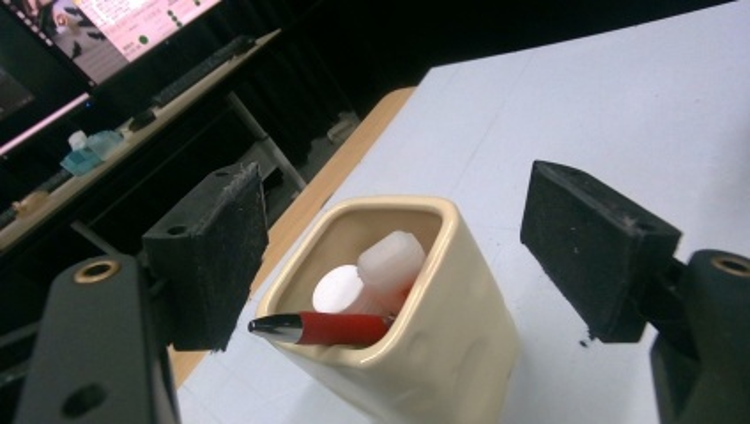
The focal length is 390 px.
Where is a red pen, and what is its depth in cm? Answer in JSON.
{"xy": [331, 327], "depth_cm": 13.3}
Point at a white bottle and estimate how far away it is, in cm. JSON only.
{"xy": [390, 260], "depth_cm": 13.8}
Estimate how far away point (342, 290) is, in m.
0.162
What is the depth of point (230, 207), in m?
0.089
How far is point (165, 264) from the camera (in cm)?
7.4
